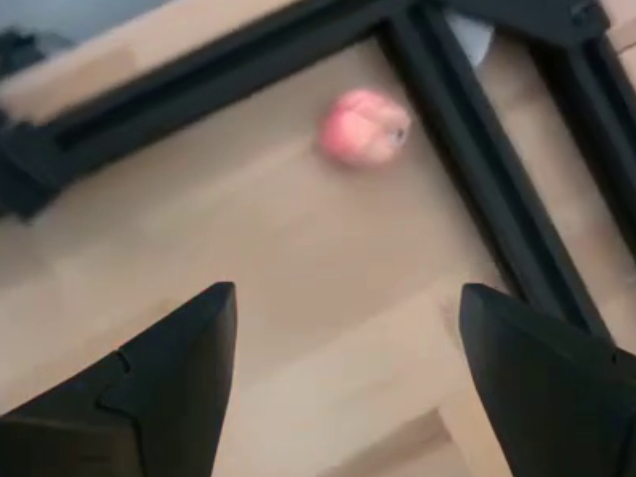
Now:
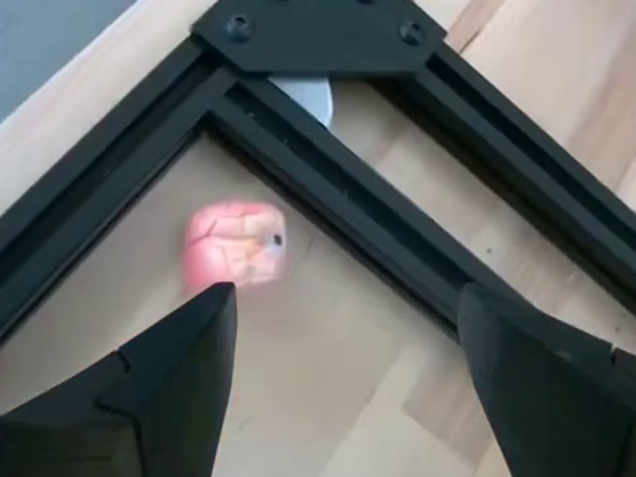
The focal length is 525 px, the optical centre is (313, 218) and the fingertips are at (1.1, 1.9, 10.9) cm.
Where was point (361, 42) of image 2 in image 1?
[533, 6]
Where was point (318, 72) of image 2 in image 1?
[487, 19]
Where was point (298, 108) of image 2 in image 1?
[456, 43]
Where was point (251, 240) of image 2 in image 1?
[381, 126]
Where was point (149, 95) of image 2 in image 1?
out of view
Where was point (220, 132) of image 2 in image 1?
[389, 38]
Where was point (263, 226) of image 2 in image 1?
[393, 120]
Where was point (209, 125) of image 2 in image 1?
[382, 29]
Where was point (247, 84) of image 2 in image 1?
[425, 7]
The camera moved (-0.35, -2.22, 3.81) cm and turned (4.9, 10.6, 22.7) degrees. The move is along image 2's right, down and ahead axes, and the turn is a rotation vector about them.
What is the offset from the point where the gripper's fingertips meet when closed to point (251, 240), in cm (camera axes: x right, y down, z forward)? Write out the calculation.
Same point in image 1: (381, 126)
Lens distortion: small
With the camera's turn undone = (381, 126) rotated by (-4.9, -10.6, -22.7) degrees = (254, 171)
Shift in y = 171 - 240 = -69 px
Pixels from centre = 171 - 218 = -47 px
Depth = (focal length × move down - pixels from centre × move ahead) / shift = (525 × (-2.22) - (-47) × 3.81) / (-69) = (-1165.5 - (-179.07)) / (-69) = -986.43 / (-69) = 14.3 cm
Right of the camera = (x - centre x) × depth / focal length = (251 - 313) × 14.3 / 525 = -1.7 cm
Down from the camera = (y - centre y) × depth / focal length = (240 - 218) × 14.3 / 525 = 0.6 cm
Offset = (right, down, depth) - fingertips = (-1.7, 0.6, 14.3) - (1.1, 1.9, 10.9) = (-2.8, -1.3, 3.4) cm
Is that point where the fingertips would close? no
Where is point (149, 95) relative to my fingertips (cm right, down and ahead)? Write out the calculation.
Same point in image 1: out of view, so can't triangulate
Depth ≈ 14.8 cm
Right of the camera = (x - centre x) × depth / focal length = (149 - 313) × 14.8 / 525 = -4.6 cm
Down from the camera = (y - centre y) × depth / focal length = (95 - 218) × 14.8 / 525 = -3.5 cm
Offset = (right, down, depth) - fingertips = (-4.6, -3.5, 14.8) - (1.1, 1.9, 10.9) = (-5.7, -5.4, 3.9) cm
Is that point where the fingertips would close? no
